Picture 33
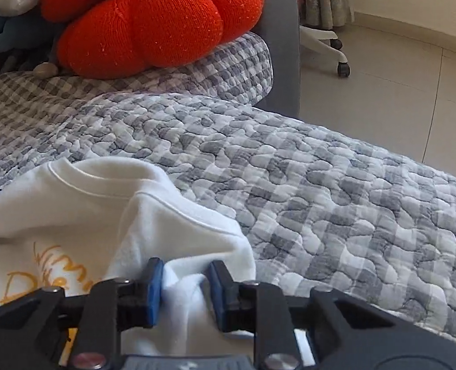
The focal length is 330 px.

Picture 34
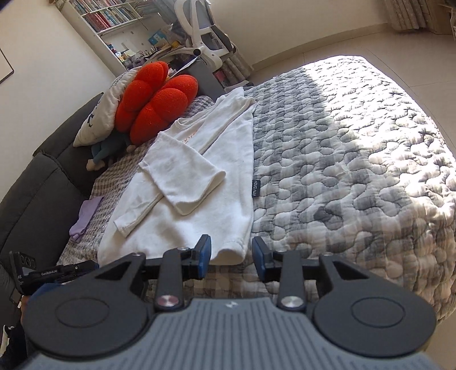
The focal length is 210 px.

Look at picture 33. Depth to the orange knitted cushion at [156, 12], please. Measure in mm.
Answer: Maybe 381 millimeters.
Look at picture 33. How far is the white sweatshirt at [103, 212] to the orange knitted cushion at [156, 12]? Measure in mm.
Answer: Looks like 321 millimeters.
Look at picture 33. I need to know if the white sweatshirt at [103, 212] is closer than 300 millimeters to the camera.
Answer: Yes
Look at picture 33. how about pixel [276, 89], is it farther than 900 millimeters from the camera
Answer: No
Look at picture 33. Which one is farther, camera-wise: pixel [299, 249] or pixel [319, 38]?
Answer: Pixel [319, 38], it's more distant.
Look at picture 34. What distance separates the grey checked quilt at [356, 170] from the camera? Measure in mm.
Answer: Depth: 172 millimeters.
